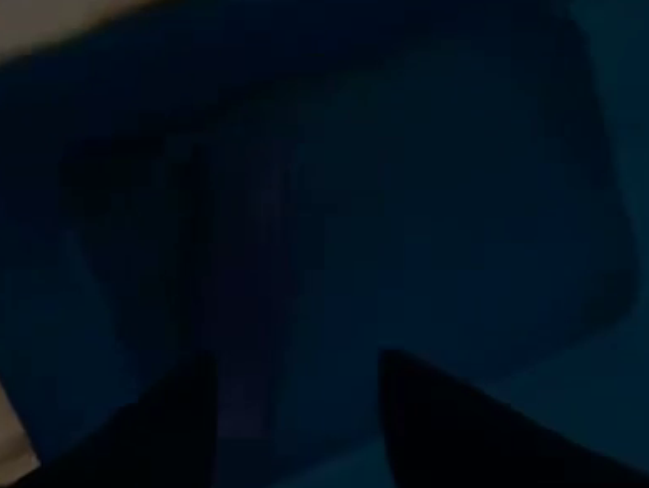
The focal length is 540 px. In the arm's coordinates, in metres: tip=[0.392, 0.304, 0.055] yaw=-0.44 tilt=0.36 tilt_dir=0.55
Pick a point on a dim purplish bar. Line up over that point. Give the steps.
Dim purplish bar: at (248, 337)
Spot straight below the gripper: (250, 340)
Offset right in the image ≈ 0.000 m
Offset up in the image ≈ 0.001 m
Image right, in the arm's axes = (cos(yaw), sin(yaw)) = (cos(-0.44), sin(-0.44)) = (0.905, -0.426)
Image up, in the arm's axes = (-sin(yaw), cos(yaw)) = (0.426, 0.905)
Move = offset right × image right + offset up × image up = 0.000 × (0.905, -0.426) + 0.001 × (0.426, 0.905) = (0.000, 0.001) m
New position = tip + move = (0.392, 0.304) + (0.000, 0.001) = (0.392, 0.305) m
Length of the move = √(0.000² + 0.001²) = 0.001 m
Lined up to begin with (within 0.02 m)? 0.001 < 0.02, so yes
